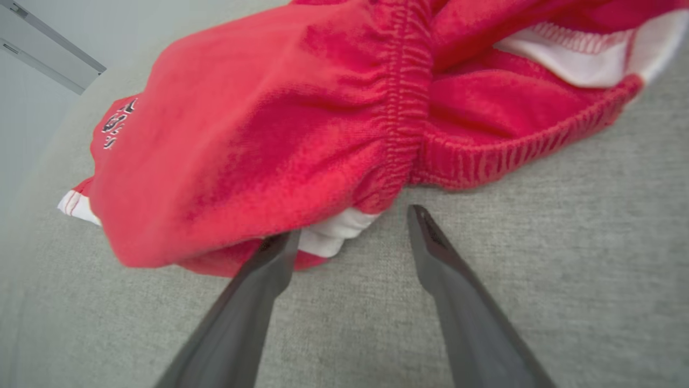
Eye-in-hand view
Query: closer one? the spot at pixel <286, 318> / the spot at pixel <573, 347>
Result: The spot at pixel <573, 347>
Query: How much is the distance from the spot at pixel <205, 296> to the spot at pixel <618, 132>? A rough figure will do. Say it as you would aloud.
Result: Nineteen centimetres
Query: is the spot at pixel <618, 132> closer than 4 centimetres to the camera
Result: No
Query: Pick the farther one: the spot at pixel <205, 296> or the spot at pixel <569, 370>.
Result: The spot at pixel <205, 296>
Query: What is the distance between the spot at pixel <286, 318> and the spot at pixel <157, 160>, measured point to point? A rough figure will do. Say it as you would aloud.
Result: Eight centimetres
Query: Length of the straight line joining the spot at pixel <569, 370> and the spot at pixel <439, 96>? A rough figure will do. Say it as you would aloud.
Result: Nine centimetres
Query: The spot at pixel <439, 96> is how far from the camera? A rough figure will do. Say it as you would aloud.
Result: Nine centimetres
